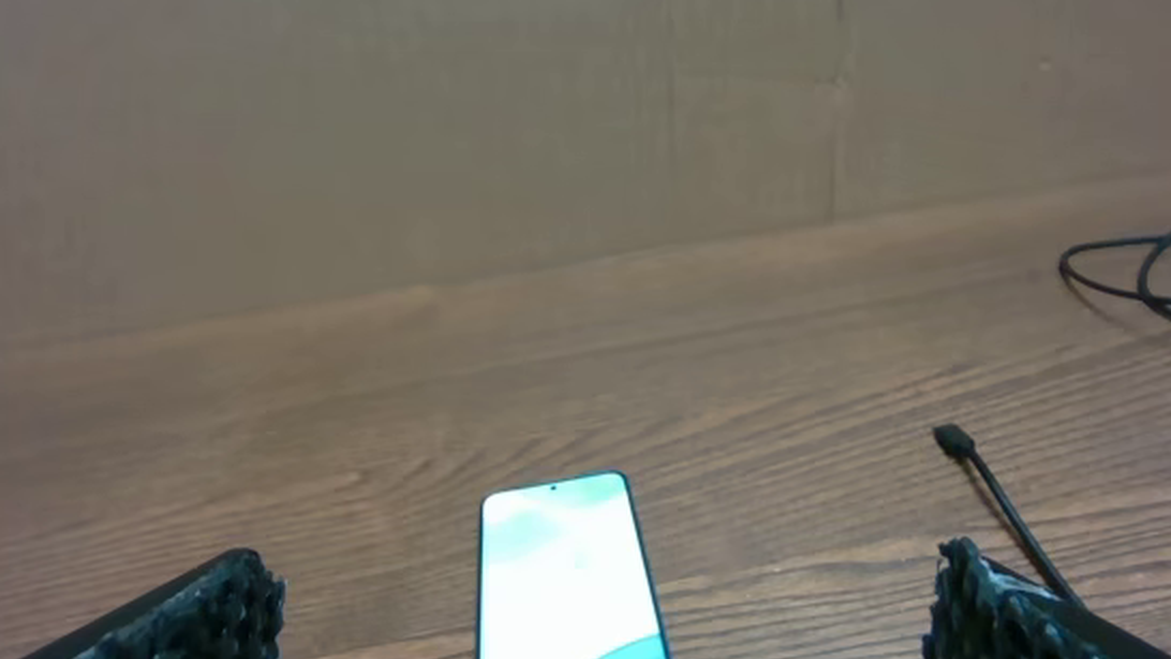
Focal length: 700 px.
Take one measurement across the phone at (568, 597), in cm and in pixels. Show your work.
Actual span ≈ 7.5 cm
Endpoints: (481, 597), (655, 597)
Span in the image = 655 - 481 = 174 px
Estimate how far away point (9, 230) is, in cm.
55.0
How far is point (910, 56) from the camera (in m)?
0.60
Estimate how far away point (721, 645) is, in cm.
27.7
